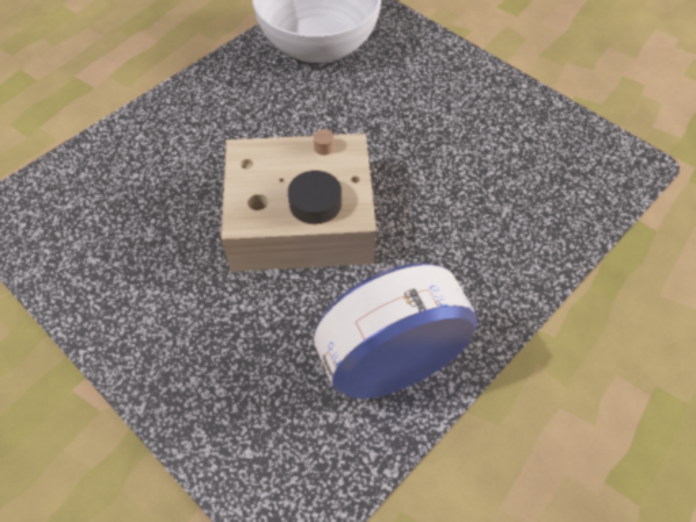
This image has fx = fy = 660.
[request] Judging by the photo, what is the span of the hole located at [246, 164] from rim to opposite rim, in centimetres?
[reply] 1
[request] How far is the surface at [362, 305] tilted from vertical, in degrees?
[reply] 63
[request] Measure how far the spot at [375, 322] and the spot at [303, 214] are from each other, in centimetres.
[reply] 11
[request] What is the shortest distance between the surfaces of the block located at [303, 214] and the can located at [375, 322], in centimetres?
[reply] 5
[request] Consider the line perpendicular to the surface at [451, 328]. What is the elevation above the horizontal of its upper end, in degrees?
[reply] 0
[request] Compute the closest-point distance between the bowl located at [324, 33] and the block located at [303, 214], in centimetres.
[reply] 9
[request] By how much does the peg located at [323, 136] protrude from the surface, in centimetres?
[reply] 1
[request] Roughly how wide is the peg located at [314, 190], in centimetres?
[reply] 3
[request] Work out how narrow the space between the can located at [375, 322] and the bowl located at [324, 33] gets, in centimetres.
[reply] 23
